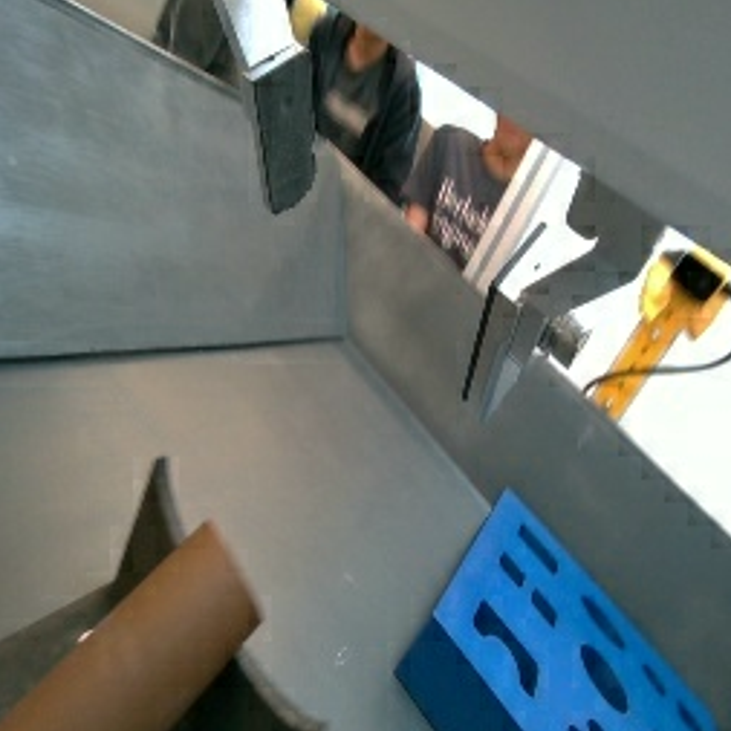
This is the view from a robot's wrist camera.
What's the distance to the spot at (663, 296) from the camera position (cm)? 52.5
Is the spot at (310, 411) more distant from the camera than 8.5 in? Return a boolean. True
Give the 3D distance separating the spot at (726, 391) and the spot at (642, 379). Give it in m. 0.826
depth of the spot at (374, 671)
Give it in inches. 12.0
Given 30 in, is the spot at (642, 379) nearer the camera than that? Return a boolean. True
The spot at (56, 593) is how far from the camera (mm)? 224
